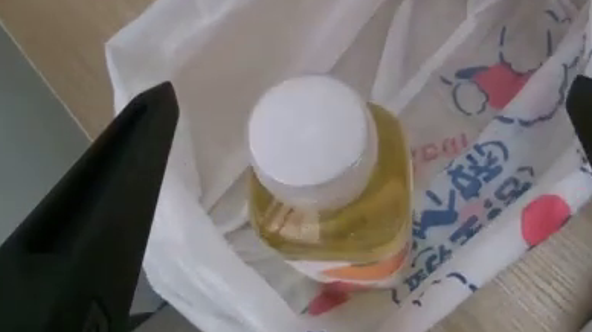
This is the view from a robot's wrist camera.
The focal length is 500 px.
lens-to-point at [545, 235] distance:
21.2 centimeters.
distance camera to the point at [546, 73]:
28.4 centimeters.
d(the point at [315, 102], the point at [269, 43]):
18.6 centimeters.
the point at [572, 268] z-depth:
27.3 centimeters.
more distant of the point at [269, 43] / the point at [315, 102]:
The point at [269, 43].
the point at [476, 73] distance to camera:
32.0 centimeters.
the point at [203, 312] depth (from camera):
23.4 centimeters.
